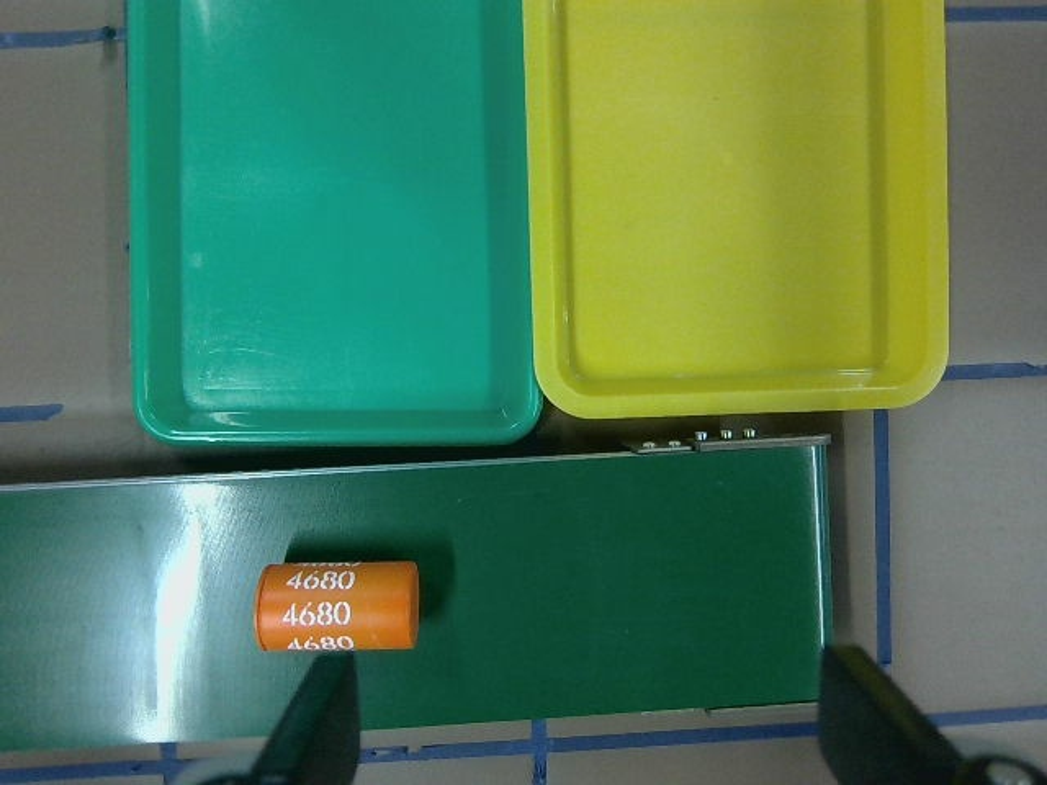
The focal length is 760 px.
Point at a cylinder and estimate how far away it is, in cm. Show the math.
Position in the image: (332, 605)
Edge pixels: (256, 607), (417, 607)
Size in pixels = 417 - 256 = 161 px
Real size ≈ 8.8 cm
Depth = focal length * real size / size in pixels = 760 * 8.8 / 161 = 41.5 cm
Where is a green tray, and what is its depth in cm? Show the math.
Position in the image: (332, 290)
Edge pixels: (132, 224), (526, 218)
Size in pixels = sqrt((526 - 132)^2 + (224 - 218)^2) = 394 px
Real size ≈ 24.5 cm
Depth = focal length * real size / size in pixels = 760 * 24.5 / 394 = 47.3 cm
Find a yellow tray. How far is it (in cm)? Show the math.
Position in the image: (740, 221)
Edge pixels: (532, 209), (946, 202)
Size in pixels = sqrt((946 - 532)^2 + (209 - 202)^2) = 414 px
Real size ≈ 26.4 cm
Depth = focal length * real size / size in pixels = 760 * 26.4 / 414 = 48.5 cm
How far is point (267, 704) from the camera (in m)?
0.436
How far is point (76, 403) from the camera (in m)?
0.492
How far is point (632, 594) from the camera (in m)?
0.439
